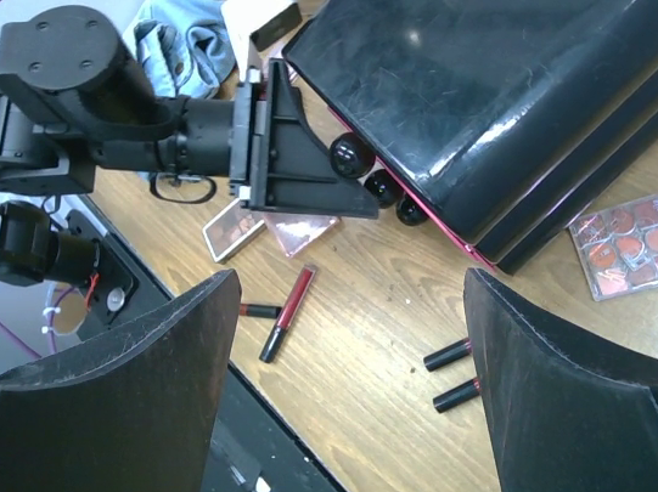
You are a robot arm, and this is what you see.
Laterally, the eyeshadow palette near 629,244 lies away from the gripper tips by 20.2 centimeters right.
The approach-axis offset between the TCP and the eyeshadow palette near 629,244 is 13.1 centimeters.
